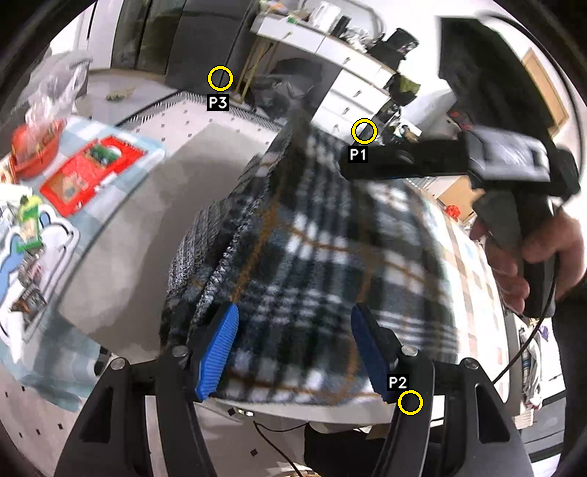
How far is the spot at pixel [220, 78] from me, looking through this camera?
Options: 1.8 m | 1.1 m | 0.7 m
1.1 m
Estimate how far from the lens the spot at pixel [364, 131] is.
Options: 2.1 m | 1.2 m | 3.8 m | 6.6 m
1.2 m
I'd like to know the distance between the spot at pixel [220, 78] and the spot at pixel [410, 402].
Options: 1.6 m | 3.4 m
1.6 m
